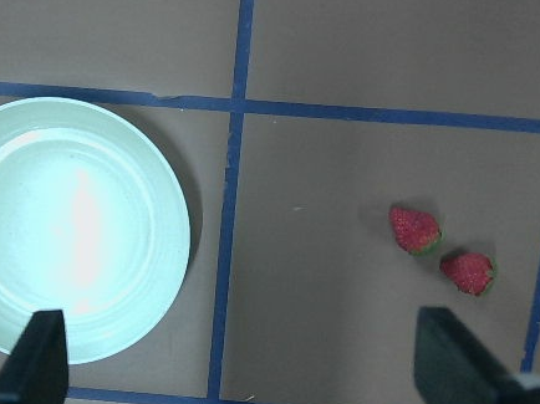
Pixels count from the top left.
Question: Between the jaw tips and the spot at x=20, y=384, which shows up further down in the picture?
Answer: the spot at x=20, y=384

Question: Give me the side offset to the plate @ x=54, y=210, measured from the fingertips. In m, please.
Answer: 0.125 m to the left

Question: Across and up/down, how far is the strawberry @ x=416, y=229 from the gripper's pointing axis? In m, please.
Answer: 0.135 m to the right, then 0.046 m down

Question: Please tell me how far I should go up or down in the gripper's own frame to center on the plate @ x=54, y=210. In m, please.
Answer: 0.040 m down

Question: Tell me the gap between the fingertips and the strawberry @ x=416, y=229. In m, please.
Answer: ~0.284 m

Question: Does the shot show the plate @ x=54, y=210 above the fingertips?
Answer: yes

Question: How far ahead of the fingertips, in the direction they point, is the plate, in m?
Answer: ~0.270 m

